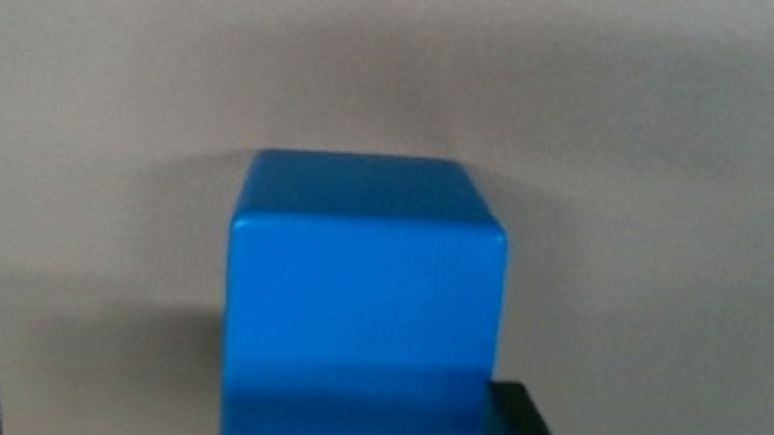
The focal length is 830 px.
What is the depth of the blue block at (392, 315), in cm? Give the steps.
True span ≈ 4.8 cm
Opposite edges: (227, 303), (497, 323)
Span in pixels = √((497 - 227)² + (323 - 303)²) = 271 px
Depth = focal length · true span / span in pixels = 830 · 4.8 / 271 = 14.7 cm
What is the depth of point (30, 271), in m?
0.196
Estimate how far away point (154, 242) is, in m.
0.194
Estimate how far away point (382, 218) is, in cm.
14.5
